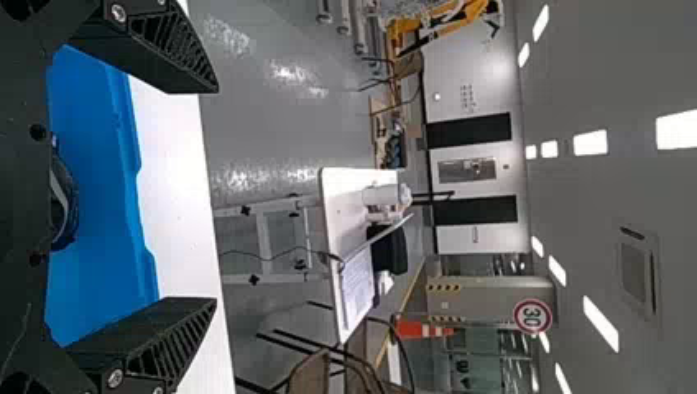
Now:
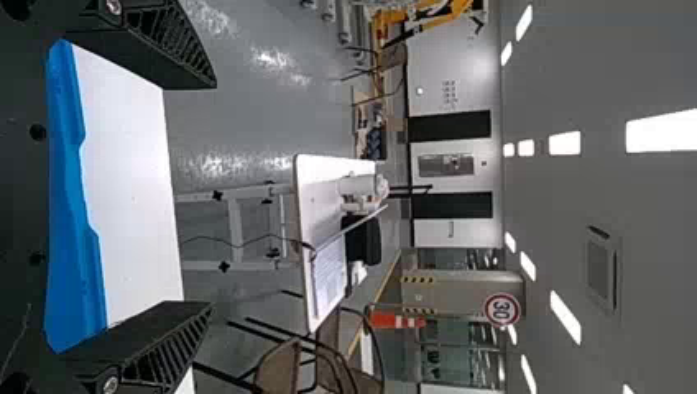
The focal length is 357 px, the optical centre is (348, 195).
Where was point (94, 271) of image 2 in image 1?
[151, 290]
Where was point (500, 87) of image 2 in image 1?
[519, 89]
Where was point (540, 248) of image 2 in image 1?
[569, 252]
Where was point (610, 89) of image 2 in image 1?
[637, 85]
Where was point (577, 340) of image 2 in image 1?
[615, 347]
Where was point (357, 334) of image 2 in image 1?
[384, 344]
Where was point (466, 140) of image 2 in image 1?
[486, 144]
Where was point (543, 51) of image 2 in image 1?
[562, 50]
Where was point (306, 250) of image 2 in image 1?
[334, 261]
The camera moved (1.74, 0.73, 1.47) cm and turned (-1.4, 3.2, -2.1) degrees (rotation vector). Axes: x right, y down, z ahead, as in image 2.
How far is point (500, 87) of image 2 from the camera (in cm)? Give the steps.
Match in image 1: (519, 89)
Lens distortion: small
Corrected for the turn = (519, 89) rotated by (1.4, -3.2, 2.1) degrees = (500, 88)
Disparity in y = 88 - 87 = 1 px, too small to triangulate
Estimated depth: about 855.3 cm
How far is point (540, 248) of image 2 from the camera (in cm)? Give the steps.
Match in image 1: (569, 252)
Lens distortion: small
Corrected for the turn = (569, 252) rotated by (1.4, -3.2, 2.1) degrees = (540, 249)
Disparity in y = 249 - 248 = 1 px, too small to triangulate
Estimated depth: about 608.5 cm
